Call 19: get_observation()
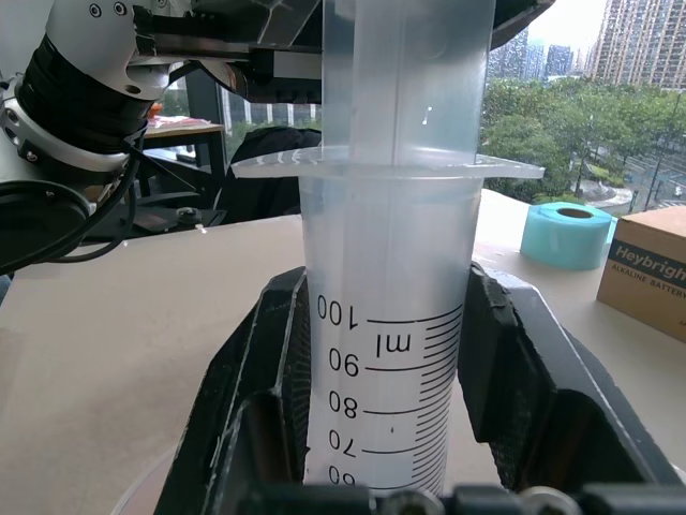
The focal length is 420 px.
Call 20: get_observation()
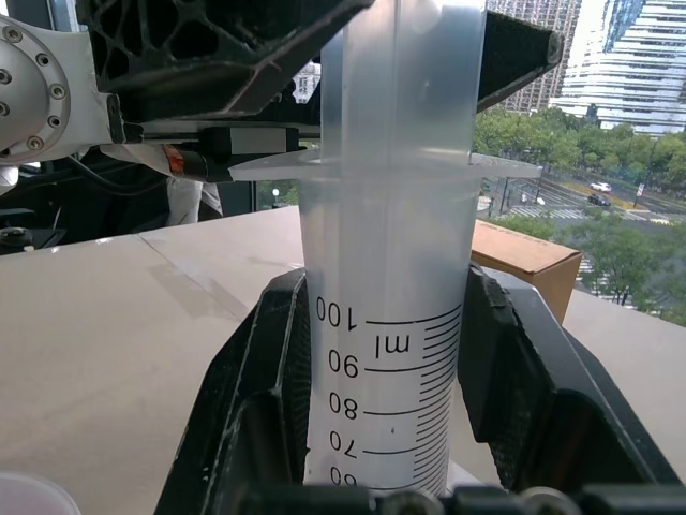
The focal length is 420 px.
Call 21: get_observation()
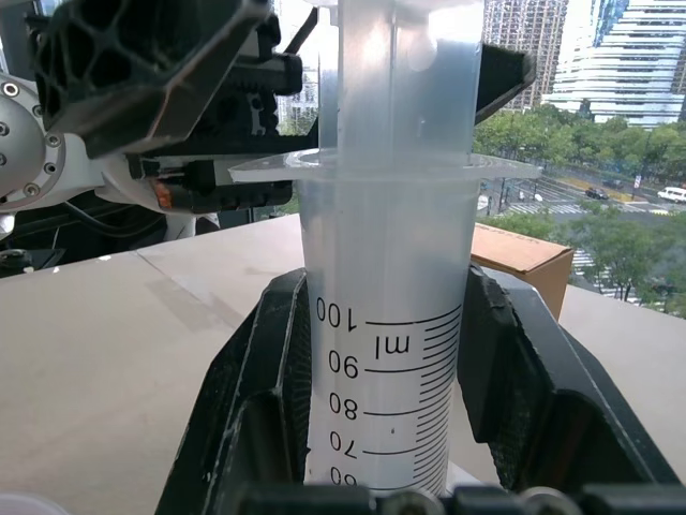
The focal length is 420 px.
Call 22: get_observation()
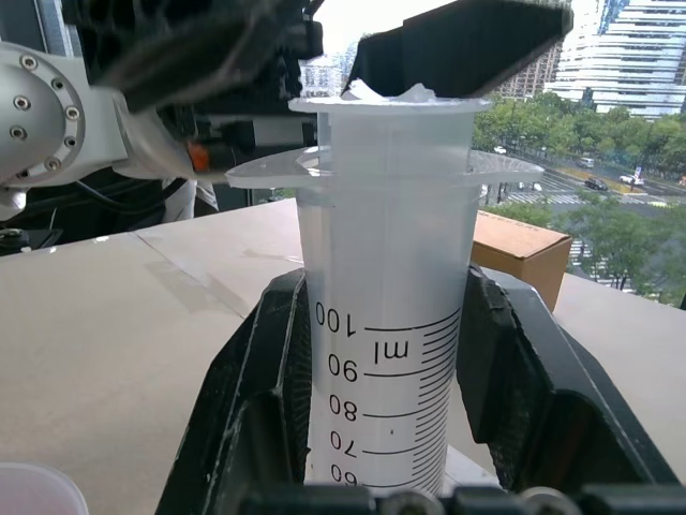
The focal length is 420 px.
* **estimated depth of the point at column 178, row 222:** 66.6cm
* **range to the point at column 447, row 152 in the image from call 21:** 7.4cm
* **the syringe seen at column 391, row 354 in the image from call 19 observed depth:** 7.8cm
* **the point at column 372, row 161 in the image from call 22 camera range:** 6.8cm
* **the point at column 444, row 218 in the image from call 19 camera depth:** 7.4cm
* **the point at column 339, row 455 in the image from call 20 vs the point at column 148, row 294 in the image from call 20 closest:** The point at column 339, row 455 in the image from call 20
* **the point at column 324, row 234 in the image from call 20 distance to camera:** 7.9cm
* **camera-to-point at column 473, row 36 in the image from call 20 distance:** 7.1cm
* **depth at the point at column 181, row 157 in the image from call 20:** 12.7cm
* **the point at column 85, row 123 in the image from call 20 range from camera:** 17.3cm
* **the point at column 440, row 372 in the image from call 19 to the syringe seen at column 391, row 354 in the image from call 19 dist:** 1.3cm
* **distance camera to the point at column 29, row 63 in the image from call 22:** 16.9cm
